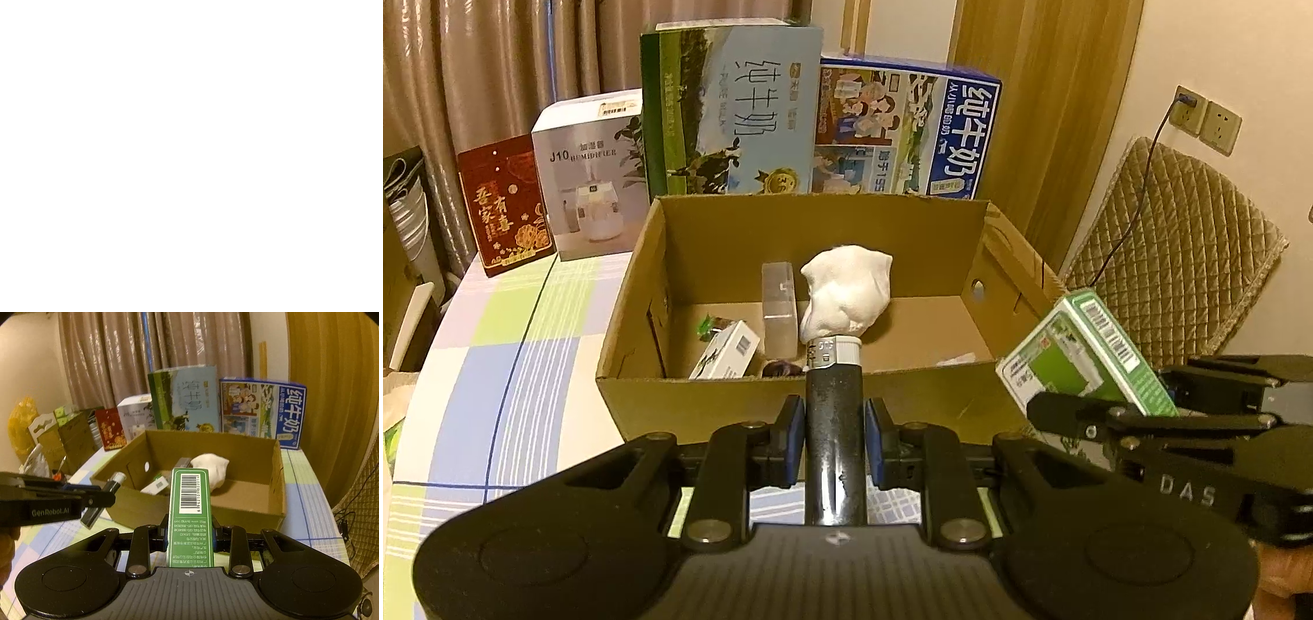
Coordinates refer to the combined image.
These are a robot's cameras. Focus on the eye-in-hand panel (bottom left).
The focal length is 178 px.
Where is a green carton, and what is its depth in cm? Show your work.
Pixel: (189, 515)
Opposite edges: (169, 517), (211, 517)
Apparent size = 211 − 169 = 42 px
Actual size ≈ 2.6 cm
Depth = focal length × actual size / apparent size = 178 × 2.6 / 42 = 11.0 cm
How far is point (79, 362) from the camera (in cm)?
129.6
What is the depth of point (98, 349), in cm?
115.6
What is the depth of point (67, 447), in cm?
103.0
